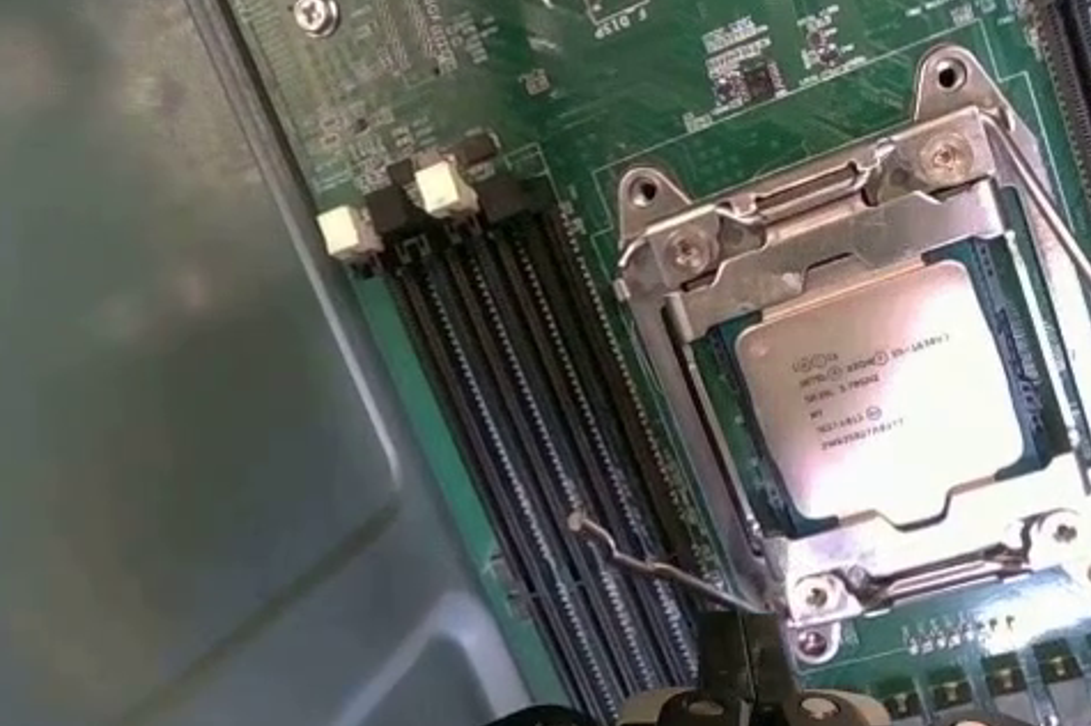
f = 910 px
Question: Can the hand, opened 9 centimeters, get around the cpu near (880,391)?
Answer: Yes.

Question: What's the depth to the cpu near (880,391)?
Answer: Around 6.2 inches.

